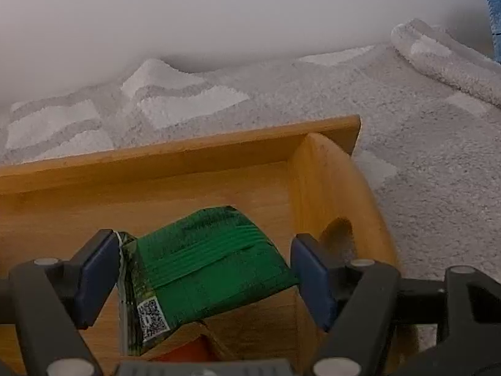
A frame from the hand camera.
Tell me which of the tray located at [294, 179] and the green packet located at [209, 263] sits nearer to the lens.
the green packet
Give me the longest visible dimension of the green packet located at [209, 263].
1.9 inches
